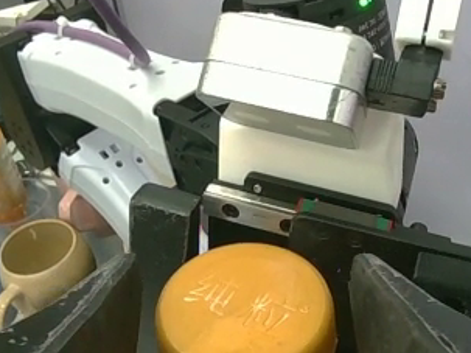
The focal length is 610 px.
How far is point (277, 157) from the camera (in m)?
0.192
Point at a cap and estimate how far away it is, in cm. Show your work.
Pixel: (246, 311)
Edges: (159, 346), (334, 346)
Size in the image = 334 - 159 = 175 px
Physical size ≈ 3.6 cm
Depth = focal length * physical size / size in the image = 610 * 3.6 / 175 = 12.5 cm
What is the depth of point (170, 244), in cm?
18.7
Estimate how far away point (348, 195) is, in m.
0.189
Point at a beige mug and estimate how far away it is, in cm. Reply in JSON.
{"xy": [45, 257], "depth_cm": 67.6}
